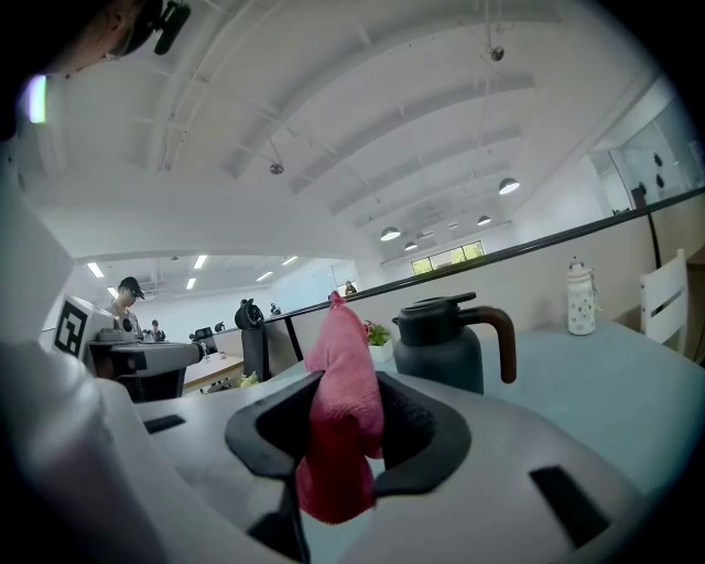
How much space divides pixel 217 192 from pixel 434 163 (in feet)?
14.732

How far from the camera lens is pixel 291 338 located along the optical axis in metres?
0.900

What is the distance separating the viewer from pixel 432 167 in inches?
132.60

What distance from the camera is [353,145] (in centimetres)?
259.6

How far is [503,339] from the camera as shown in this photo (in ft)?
0.525

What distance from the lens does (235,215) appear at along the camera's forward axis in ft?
7.519

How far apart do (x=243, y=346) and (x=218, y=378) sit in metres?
0.317

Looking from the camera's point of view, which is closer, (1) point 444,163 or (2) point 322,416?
(2) point 322,416

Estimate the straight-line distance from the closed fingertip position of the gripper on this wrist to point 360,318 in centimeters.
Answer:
55.9

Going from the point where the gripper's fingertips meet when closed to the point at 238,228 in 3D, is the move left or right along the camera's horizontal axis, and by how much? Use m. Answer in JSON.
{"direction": "left", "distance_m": 1.855}

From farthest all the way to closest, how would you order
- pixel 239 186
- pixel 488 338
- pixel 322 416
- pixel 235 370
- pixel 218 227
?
pixel 239 186 → pixel 218 227 → pixel 235 370 → pixel 488 338 → pixel 322 416

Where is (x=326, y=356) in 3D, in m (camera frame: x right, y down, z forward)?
(-0.016, 0.044, 0.101)

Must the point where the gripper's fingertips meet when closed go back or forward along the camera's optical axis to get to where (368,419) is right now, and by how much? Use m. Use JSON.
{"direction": "back", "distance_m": 0.032}

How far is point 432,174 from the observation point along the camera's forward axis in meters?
3.616

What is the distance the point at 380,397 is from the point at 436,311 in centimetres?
15.9

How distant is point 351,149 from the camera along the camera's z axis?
8.625 feet

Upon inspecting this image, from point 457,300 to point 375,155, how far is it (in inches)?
156.80

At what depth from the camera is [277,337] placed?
972 millimetres

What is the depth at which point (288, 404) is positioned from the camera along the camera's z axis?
0.066 m

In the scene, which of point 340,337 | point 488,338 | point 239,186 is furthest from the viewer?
point 239,186

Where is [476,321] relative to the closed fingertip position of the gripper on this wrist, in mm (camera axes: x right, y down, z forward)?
(169, -9, 79)

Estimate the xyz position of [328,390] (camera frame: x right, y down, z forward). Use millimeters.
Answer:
(-12, 55, 80)

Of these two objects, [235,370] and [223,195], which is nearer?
[235,370]

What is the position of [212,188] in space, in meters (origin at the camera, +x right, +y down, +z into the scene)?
(-2.217, -1.570, 1.945)

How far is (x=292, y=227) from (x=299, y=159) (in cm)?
136.5

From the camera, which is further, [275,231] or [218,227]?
[275,231]

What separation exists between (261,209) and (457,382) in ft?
11.496
